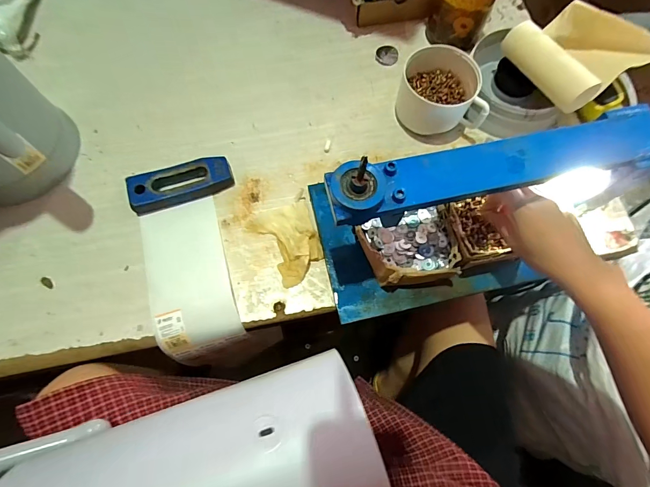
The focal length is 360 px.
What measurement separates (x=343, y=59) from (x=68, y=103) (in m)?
0.448

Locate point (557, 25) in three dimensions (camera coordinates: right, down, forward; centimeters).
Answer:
(35.1, -33.0, 55.0)

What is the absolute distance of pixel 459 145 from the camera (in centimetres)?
57.1

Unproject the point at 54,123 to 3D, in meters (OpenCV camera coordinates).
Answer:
(-0.380, -0.168, 0.514)

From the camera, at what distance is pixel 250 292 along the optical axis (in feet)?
1.597

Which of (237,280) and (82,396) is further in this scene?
(237,280)

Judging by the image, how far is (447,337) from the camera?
65.3 cm

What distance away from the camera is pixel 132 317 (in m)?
0.476

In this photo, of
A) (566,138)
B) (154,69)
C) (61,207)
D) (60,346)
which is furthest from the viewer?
(154,69)

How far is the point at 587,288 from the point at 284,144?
431mm

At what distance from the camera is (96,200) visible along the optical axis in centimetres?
53.3

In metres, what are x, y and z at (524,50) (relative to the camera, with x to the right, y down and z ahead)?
(0.286, -0.276, 0.521)

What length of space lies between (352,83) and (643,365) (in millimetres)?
527

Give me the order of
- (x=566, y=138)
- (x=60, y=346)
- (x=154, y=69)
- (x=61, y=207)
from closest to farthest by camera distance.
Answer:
(x=566, y=138) → (x=60, y=346) → (x=61, y=207) → (x=154, y=69)

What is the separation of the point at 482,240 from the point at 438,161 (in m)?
0.163

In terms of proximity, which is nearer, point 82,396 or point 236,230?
point 82,396

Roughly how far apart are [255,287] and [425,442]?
12.62 inches

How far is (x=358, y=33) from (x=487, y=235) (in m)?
0.422

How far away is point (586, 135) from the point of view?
1.190 feet

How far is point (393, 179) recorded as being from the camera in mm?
342

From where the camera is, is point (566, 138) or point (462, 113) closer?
point (566, 138)

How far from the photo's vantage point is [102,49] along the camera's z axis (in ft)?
1.994

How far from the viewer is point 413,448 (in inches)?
20.15
